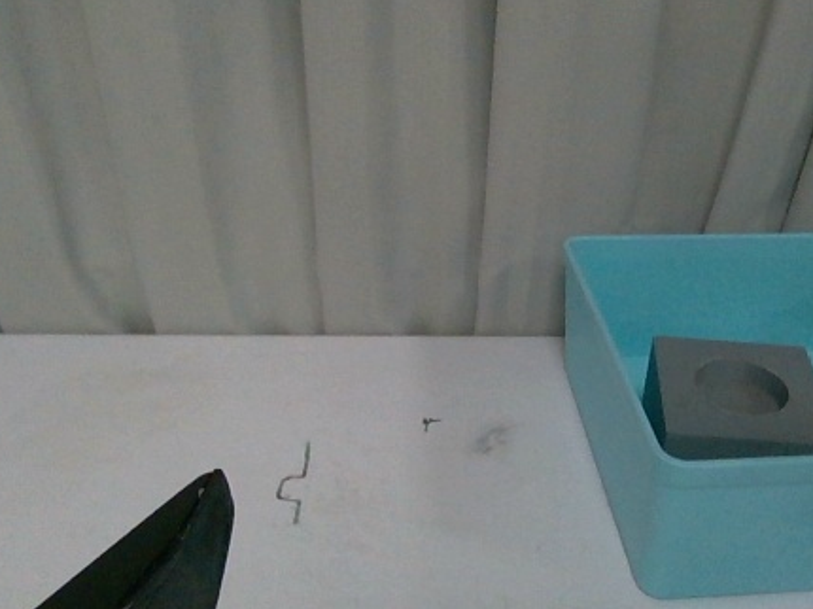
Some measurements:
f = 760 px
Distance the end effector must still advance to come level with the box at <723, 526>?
0.187 metres.

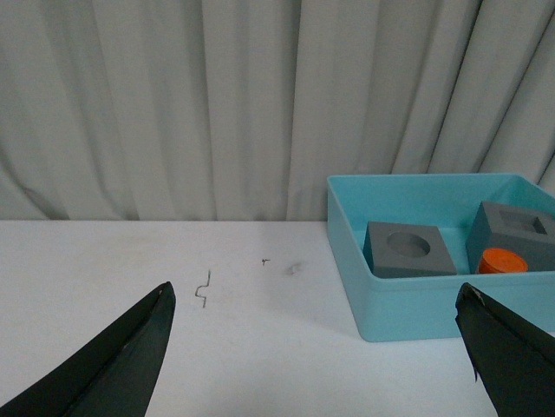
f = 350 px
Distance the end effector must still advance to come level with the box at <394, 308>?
0.186 metres.

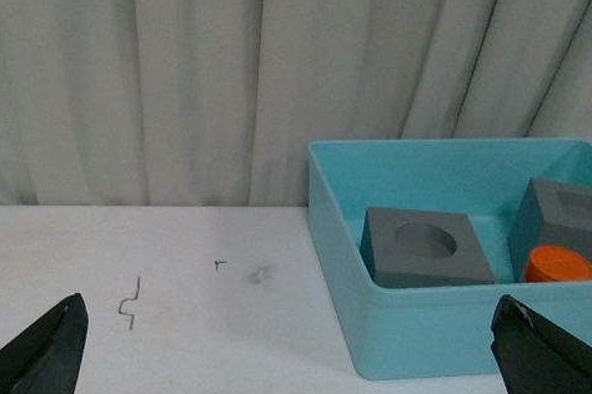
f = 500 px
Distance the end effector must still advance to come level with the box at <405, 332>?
0.186 metres.

